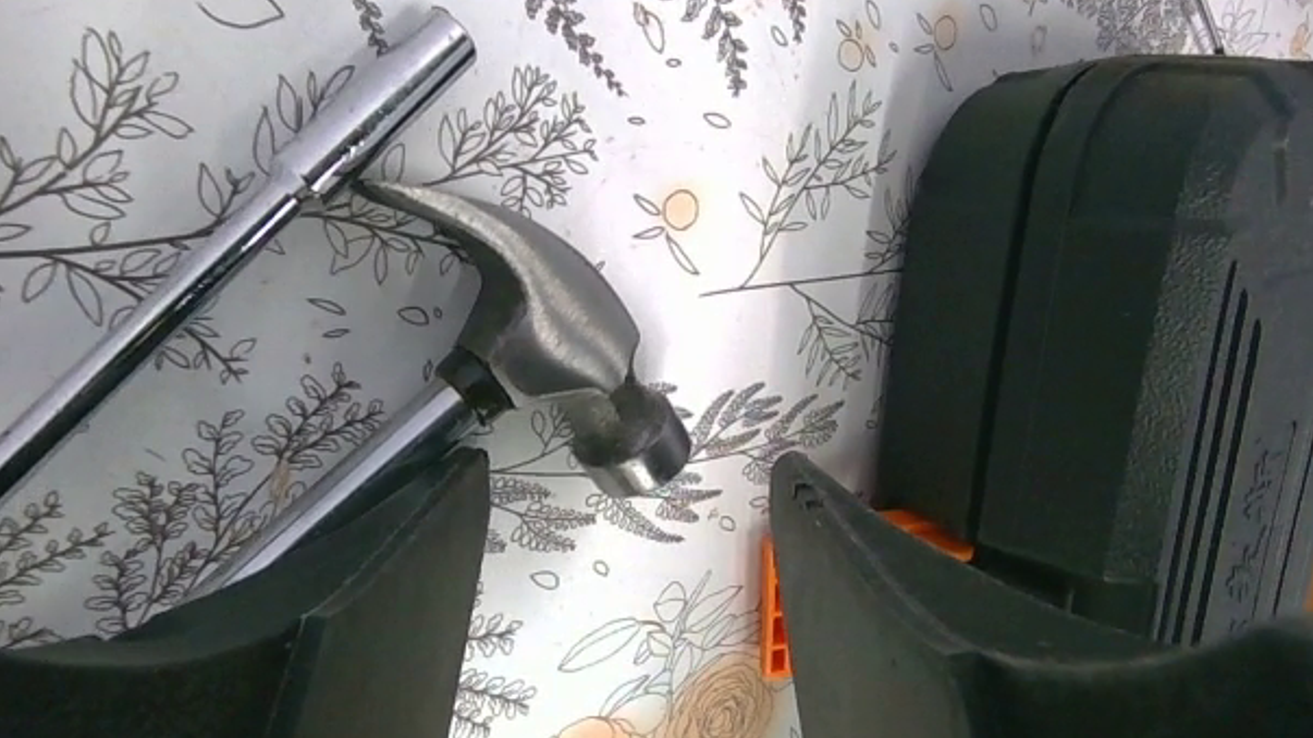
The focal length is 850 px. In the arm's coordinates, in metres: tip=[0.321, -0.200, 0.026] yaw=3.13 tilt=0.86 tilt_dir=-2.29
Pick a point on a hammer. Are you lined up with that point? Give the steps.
Hammer: at (549, 334)
Where the gripper would land, going straight down: (620, 465)
Error right in the picture ≈ -0.015 m
Error up in the picture ≈ 0.027 m
Picture right, in the arm's axes = (cos(yaw), sin(yaw)) = (cos(3.13), sin(3.13)) = (-1.000, 0.012)
Picture up, in the arm's axes = (-sin(yaw), cos(yaw)) = (-0.012, -1.000)
Move = error right · picture right + error up · picture up = -0.015 · (-1.000, 0.012) + 0.027 · (-0.012, -1.000) = (0.015, -0.027) m
Target = tip + move = (0.321, -0.200) + (0.015, -0.027) = (0.336, -0.227) m
Distance to move = √(0.015² + (-0.027)²) = 0.031 m
Lined up (within 0.02 m)? 0.031 ≥ 0.02, so no
